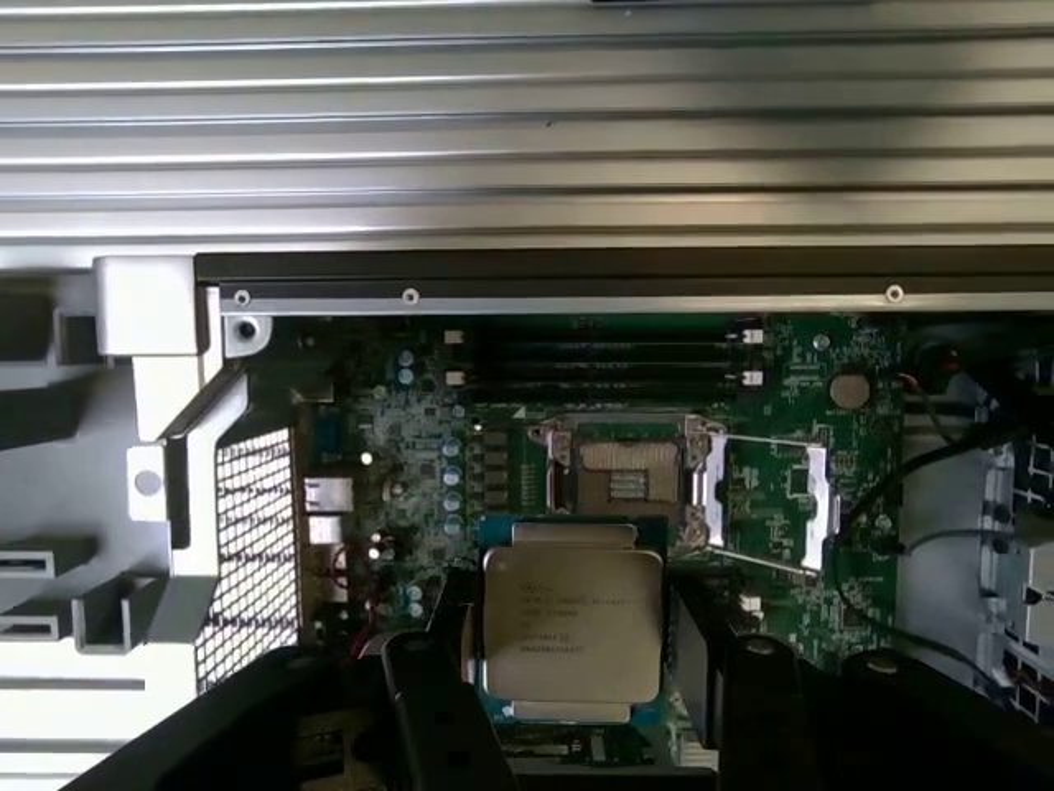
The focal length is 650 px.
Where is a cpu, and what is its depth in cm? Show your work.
Pixel: (572, 635)
Endpoints: (570, 719), (574, 523)
Apparent size = √((574 - 570)² + (719 - 523)²) = 196 px
True size ≈ 4.2 cm
Distance from the camera = focal length · true size / apparent size = 650 · 4.2 / 196 = 13.9 cm
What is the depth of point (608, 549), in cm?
14.2
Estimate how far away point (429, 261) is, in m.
0.186
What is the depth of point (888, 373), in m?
0.333
